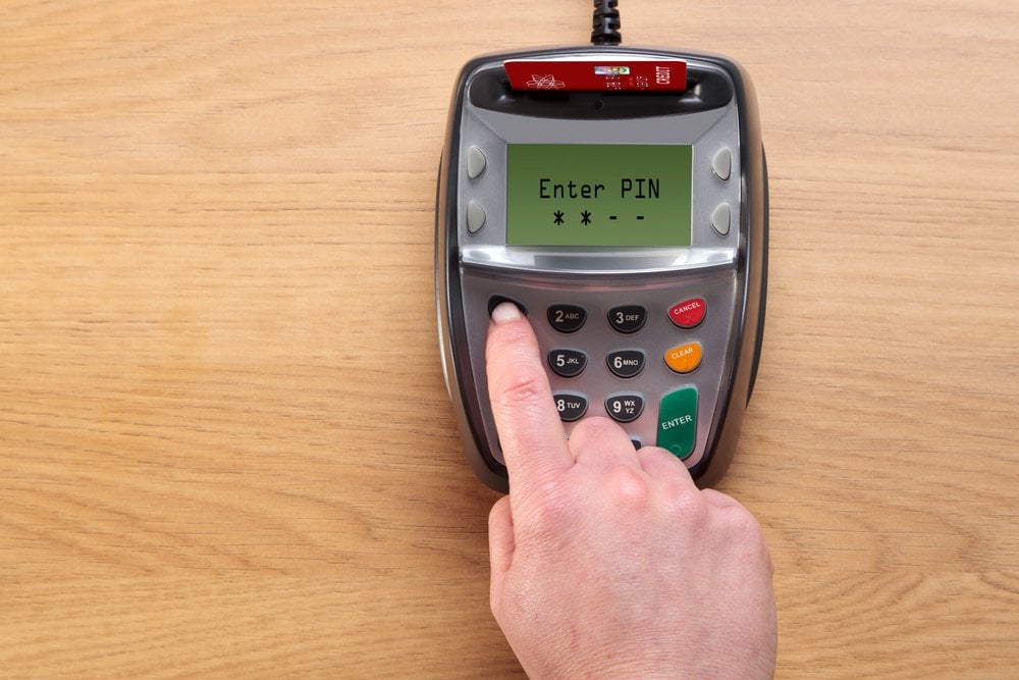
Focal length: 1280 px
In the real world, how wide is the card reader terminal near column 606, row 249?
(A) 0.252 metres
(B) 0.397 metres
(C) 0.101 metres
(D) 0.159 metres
(C) 0.101 metres
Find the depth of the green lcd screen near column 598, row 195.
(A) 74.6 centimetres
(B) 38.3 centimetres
(B) 38.3 centimetres
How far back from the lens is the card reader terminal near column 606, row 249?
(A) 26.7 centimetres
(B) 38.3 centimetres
(B) 38.3 centimetres
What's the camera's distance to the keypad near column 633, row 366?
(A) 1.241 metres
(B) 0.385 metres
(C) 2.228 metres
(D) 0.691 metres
(B) 0.385 metres
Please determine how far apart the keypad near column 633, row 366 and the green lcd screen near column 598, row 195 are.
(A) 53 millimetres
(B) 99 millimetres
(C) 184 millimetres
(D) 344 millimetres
(A) 53 millimetres
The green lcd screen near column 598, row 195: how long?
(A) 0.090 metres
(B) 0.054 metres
(B) 0.054 metres
